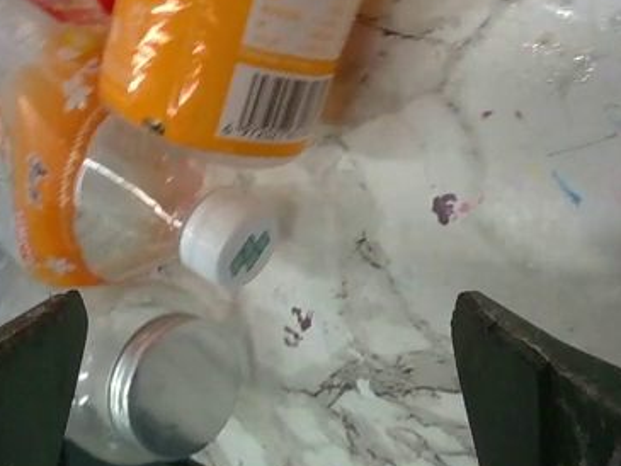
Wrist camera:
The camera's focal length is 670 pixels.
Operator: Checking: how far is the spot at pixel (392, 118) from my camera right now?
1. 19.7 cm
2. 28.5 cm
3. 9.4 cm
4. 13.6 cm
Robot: 1
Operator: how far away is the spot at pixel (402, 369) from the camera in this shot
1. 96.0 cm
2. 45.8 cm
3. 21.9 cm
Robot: 3
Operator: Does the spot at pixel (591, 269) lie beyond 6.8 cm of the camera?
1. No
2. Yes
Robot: 2
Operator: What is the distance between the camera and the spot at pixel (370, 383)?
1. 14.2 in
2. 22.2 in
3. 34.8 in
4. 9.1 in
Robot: 4
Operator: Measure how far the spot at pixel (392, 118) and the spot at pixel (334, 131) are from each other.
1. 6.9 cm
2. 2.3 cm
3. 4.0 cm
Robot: 2
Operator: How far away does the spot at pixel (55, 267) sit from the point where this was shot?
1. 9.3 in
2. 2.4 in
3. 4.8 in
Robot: 1
